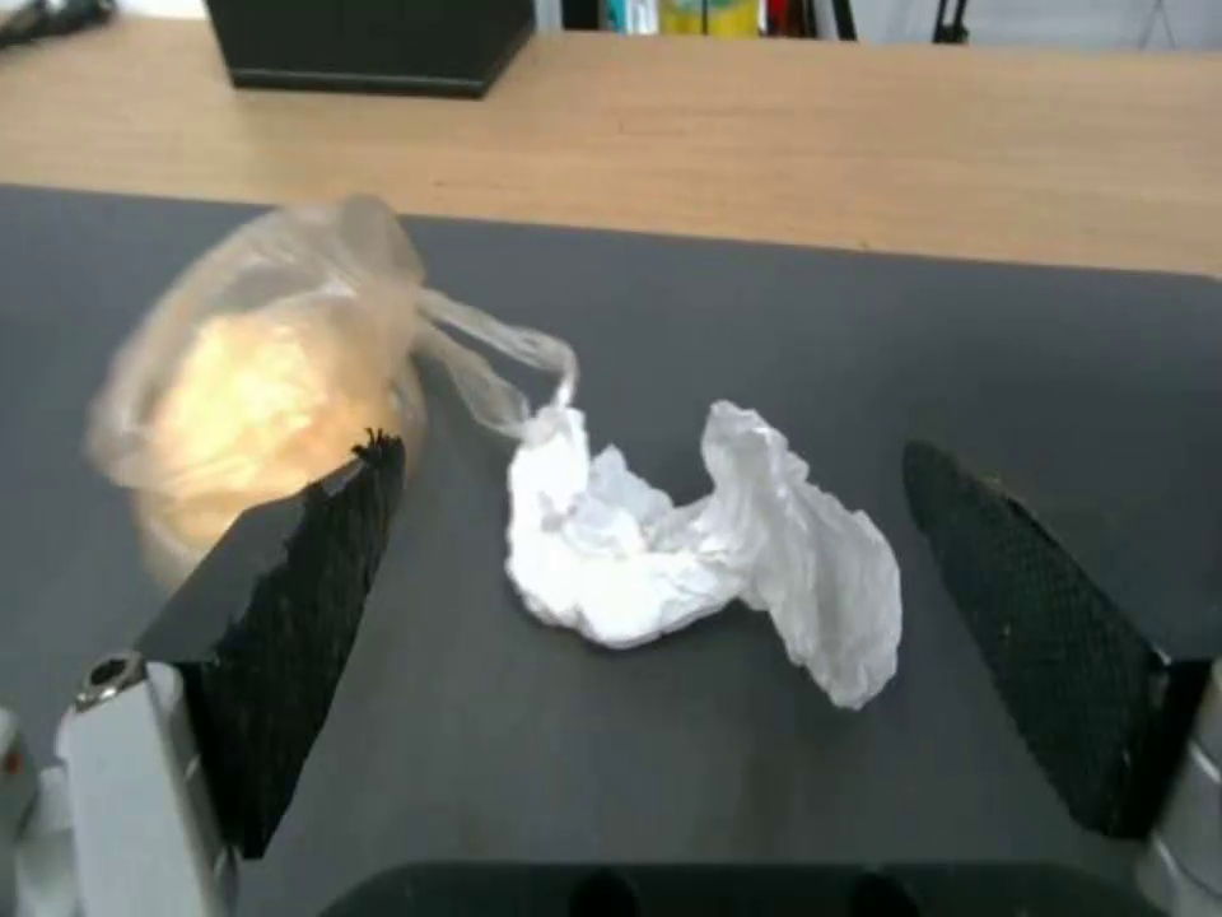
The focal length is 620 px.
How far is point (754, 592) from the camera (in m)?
0.171
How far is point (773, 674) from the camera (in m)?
0.177
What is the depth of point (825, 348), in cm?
26.2
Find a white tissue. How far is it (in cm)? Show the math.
Location: (612, 564)
Endpoints: (509, 483), (899, 583)
Apparent size = sqrt((899 - 509)**2 + (583 - 483)**2) = 403 px
Real size ~ 11.2 cm
Distance from the camera = focal length * real size / apparent size = 620 * 11.2 / 403 = 17.2 cm
